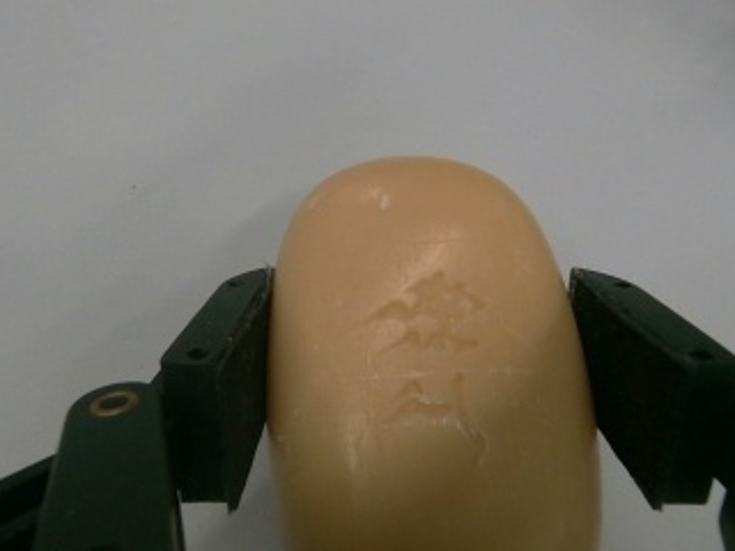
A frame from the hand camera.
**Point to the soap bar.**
x=435, y=368

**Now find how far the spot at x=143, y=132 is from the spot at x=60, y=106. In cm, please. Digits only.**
2.8

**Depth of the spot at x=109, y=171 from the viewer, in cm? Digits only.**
14.3

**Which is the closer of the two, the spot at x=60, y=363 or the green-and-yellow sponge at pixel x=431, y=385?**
Not in view

